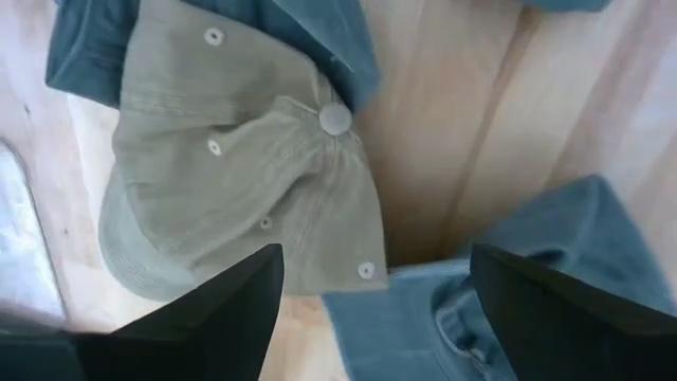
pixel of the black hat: Can't see any black hat.
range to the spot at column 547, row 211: 16.9 centimetres.
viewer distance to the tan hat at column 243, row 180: 19.0 centimetres.
